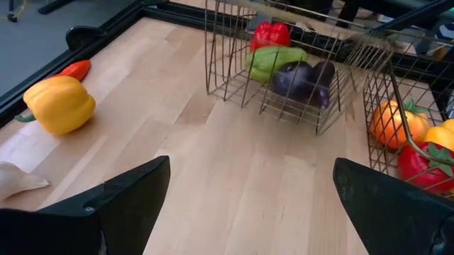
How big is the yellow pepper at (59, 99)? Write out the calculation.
Physical size ≈ 8.2 cm
Edge pixels: (48, 131), (68, 76)
Size in the image = √((68 − 48)² + (131 − 76)²) = 59 px
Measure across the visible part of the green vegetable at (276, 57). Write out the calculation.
Physical size ≈ 7.7 cm
Edge pixels: (250, 71), (298, 47)
Size in the image = √((298 − 250)² + (71 − 47)²) = 54 px
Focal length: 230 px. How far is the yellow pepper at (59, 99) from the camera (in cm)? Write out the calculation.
Distance = focal length × physical size ÷ size in the image = 230 × 8.2 ÷ 59 = 32.0 cm
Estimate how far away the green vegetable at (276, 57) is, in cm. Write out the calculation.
Distance = focal length × physical size ÷ size in the image = 230 × 7.7 ÷ 54 = 32.8 cm
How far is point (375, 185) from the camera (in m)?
0.08
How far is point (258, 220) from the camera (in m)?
0.28
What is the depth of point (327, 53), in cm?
51.9
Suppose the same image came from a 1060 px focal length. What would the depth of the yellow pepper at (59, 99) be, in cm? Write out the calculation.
Distance = focal length × physical size ÷ size in the image = 1060 × 8.2 ÷ 59 = 147.3 cm
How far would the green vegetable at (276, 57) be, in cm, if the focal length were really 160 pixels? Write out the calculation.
Distance = focal length × physical size ÷ size in the image = 160 × 7.7 ÷ 54 = 22.8 cm
